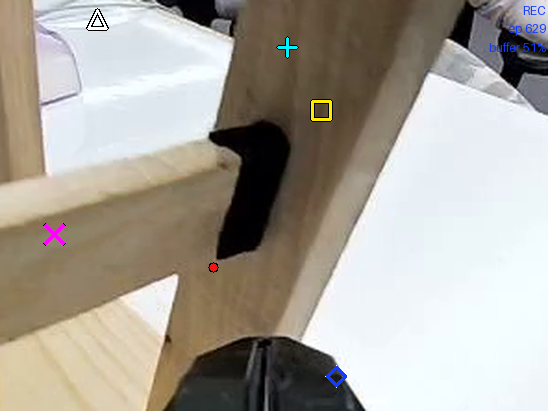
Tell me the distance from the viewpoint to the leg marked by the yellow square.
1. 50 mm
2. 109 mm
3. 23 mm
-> 2. 109 mm
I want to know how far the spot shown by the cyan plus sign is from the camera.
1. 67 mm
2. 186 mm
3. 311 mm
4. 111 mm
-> 4. 111 mm
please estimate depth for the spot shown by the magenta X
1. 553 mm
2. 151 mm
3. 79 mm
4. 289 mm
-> 3. 79 mm
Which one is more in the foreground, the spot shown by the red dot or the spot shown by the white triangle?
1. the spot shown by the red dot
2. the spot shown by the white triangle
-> 1. the spot shown by the red dot
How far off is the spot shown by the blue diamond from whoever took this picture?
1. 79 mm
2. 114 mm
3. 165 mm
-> 1. 79 mm
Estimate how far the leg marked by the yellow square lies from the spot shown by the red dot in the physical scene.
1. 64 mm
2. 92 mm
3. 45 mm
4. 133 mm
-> 3. 45 mm
